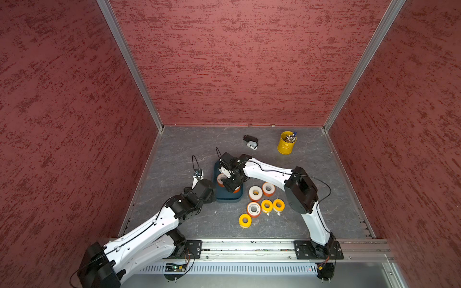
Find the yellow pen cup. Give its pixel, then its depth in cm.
(288, 139), 94.4 cm
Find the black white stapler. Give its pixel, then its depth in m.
(252, 143), 1.098 m
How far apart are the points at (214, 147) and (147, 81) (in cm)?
54.7
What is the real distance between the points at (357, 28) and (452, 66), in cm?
39.8
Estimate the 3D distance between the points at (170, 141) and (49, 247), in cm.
72.0
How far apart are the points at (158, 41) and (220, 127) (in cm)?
61.2
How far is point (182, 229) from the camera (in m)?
0.805
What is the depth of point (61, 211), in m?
0.562
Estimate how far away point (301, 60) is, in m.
0.904
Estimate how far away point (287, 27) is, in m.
0.787
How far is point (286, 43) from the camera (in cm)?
83.7
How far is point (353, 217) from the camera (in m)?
0.859
